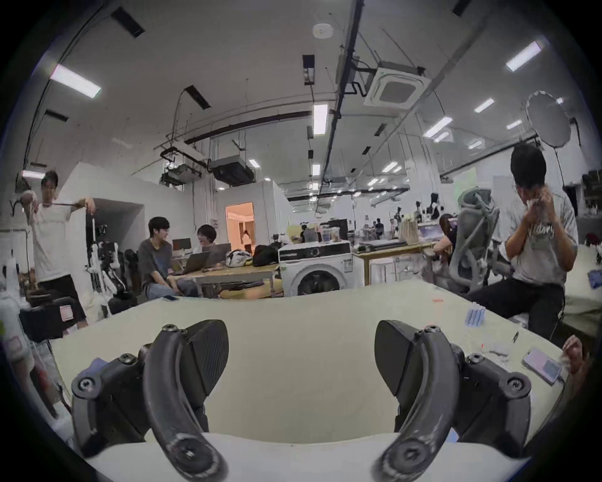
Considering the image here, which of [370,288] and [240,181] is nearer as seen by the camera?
[370,288]

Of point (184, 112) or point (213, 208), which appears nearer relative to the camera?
point (184, 112)

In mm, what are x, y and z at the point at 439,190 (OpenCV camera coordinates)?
(5065, -1851, 5085)

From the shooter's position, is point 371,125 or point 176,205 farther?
point 371,125

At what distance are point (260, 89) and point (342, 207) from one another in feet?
19.90

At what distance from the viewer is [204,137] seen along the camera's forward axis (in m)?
3.56

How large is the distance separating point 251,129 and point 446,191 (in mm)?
7773

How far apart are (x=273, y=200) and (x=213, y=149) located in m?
3.10

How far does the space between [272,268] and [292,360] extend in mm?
866

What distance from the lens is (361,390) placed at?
302mm

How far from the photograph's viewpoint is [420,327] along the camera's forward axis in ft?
1.62

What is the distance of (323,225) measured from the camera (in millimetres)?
1614

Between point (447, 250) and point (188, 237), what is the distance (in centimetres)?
669.8

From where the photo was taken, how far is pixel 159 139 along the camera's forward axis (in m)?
4.58

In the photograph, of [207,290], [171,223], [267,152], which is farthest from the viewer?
[267,152]

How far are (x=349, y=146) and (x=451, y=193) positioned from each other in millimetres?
5235

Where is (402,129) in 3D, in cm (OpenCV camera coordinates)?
(393.2, -431.3, 529.5)

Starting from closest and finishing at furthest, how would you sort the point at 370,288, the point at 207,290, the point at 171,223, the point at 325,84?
the point at 370,288, the point at 207,290, the point at 325,84, the point at 171,223

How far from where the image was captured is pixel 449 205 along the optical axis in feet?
16.93

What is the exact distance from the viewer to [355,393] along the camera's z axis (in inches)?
11.75

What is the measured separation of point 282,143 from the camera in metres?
7.05

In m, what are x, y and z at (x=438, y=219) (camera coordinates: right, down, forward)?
(3.099, -0.488, 3.223)

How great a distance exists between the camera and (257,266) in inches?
55.84
